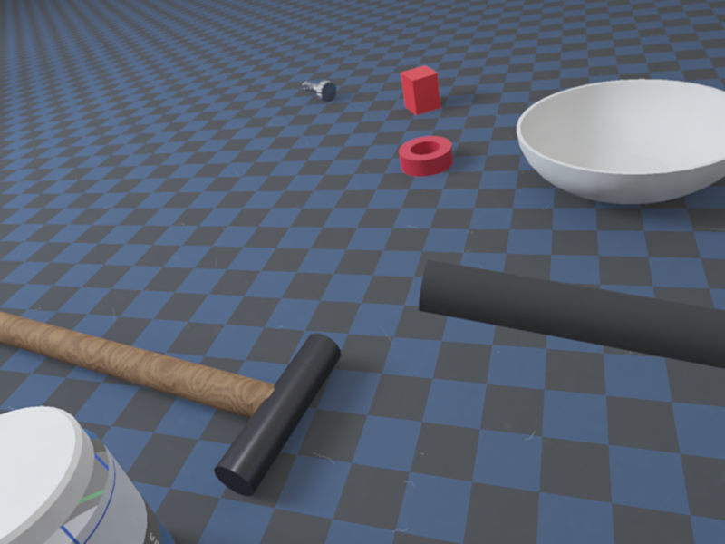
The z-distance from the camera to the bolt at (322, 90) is eighty centimetres.
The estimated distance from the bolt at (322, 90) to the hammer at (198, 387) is fifty-five centimetres.
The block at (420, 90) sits seventy-one centimetres from the camera.
